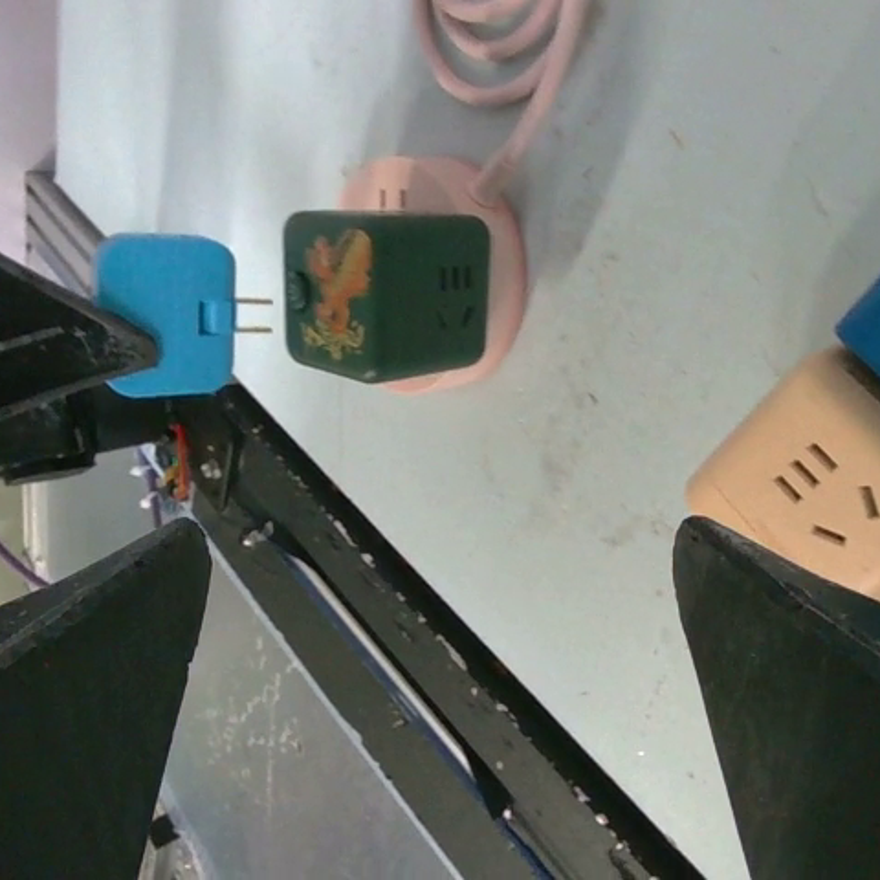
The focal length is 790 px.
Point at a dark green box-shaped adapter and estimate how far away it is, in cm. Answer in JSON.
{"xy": [384, 270], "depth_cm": 26.0}
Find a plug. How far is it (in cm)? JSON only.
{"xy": [820, 481], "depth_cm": 18.7}
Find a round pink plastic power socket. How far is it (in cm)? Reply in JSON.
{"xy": [409, 184], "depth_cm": 32.1}
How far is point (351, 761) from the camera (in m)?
0.500
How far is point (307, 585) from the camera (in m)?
0.496
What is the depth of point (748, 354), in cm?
26.1
